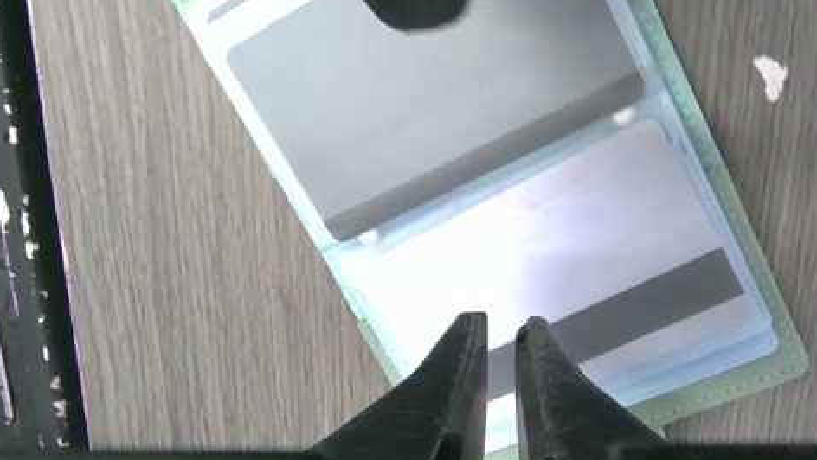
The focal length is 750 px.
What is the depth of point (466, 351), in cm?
12.2
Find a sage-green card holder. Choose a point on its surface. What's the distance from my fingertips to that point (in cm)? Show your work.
Where the fingertips would meet: pixel (496, 333), depth ≈ 14.9 cm
Sage-green card holder: pixel (492, 156), depth ≈ 18.5 cm
Ahead = object depth - fingertip depth = 18.5 - 14.9 = 3.6 cm
Right of the fingertips ≈ -0.2 cm
Down from the fingertips ≈ -3.9 cm
Total distance = √(ahead² + right² + down²) = √(3.6² + (-0.2)² + (-3.9)²) = 5.3 cm
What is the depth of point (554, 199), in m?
0.183
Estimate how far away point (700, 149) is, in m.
0.175
